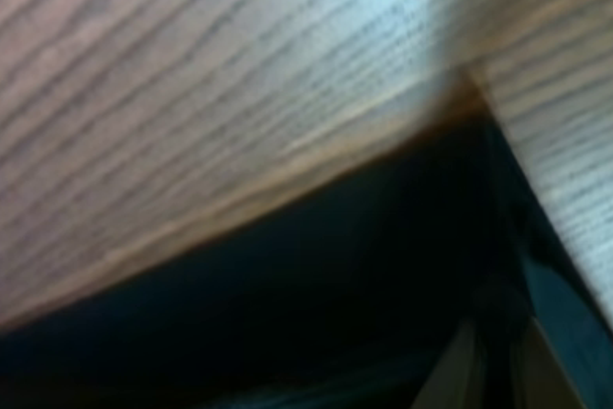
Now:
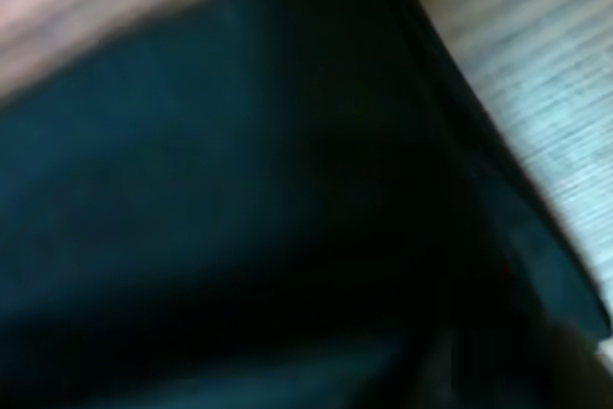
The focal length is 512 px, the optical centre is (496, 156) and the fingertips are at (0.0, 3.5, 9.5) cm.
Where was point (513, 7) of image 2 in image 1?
[585, 173]
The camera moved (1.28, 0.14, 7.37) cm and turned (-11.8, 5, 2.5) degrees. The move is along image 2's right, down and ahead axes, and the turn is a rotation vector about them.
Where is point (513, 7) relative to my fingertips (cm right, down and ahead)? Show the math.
Match in image 1: (585, 173)
Lens distortion: small
With the camera's turn undone = (585, 173) rotated by (11.8, -5, -2.5) degrees = (539, 64)
Disparity in y = 64 - 7 = 57 px
Pixels from centre = 64 - 156 = -92 px
Depth = (focal length × move down - pixels from centre × move ahead) / disparity = (512 × 0.14 - (-92) × 7.37) / 57 = (71.68 - (-678.04)) / 57 = 749.72 / 57 = 13.2 cm
Right of the camera = (x - centre x) × depth / focal length = (513 - 496) × 13.2 / 512 = 0.4 cm
Down from the camera = (y - centre y) × depth / focal length = (7 - 156) × 13.2 / 512 = -3.8 cm
Offset = (right, down, depth) - fingertips = (0.4, -3.8, 13.2) - (0.0, 3.5, 9.5) = (0.4, -7.3, 3.7) cm
Is that point where the fingertips would close? no
